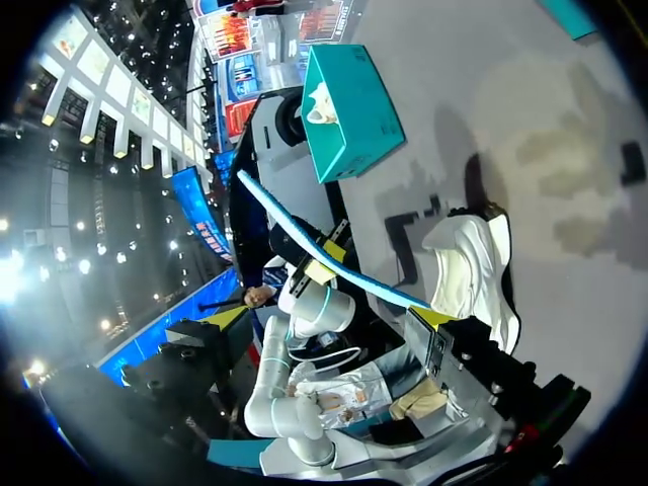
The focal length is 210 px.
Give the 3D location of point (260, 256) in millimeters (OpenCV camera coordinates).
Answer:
(-937, 321, 2848)

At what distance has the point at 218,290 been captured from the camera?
6.029 meters

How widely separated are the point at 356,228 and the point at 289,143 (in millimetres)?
2153

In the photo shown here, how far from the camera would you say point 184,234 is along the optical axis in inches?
218.22

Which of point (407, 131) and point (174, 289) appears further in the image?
point (174, 289)

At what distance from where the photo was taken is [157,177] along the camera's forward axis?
4.821 meters

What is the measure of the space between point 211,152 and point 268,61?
3.540m

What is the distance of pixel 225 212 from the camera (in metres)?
2.540

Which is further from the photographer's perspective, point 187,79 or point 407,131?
point 187,79

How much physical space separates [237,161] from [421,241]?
266.7cm

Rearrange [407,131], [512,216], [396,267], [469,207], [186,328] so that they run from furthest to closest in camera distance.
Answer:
1. [396,267]
2. [407,131]
3. [469,207]
4. [512,216]
5. [186,328]

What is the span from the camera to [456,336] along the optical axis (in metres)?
0.065

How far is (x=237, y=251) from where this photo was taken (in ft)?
8.683

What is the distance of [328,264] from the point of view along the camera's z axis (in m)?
0.207

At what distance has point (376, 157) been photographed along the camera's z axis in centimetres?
52.6

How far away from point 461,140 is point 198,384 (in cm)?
38.8

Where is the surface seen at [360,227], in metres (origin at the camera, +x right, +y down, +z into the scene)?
(0.134, -0.025, 0.888)

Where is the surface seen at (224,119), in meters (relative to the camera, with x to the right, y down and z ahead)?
(-3.474, -3.772, 5.820)

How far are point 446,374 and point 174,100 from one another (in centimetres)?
856.7

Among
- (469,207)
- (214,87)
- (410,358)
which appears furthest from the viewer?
(214,87)

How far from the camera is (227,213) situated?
8.255ft

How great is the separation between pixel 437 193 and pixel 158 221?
6.743m

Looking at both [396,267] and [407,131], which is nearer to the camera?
[407,131]
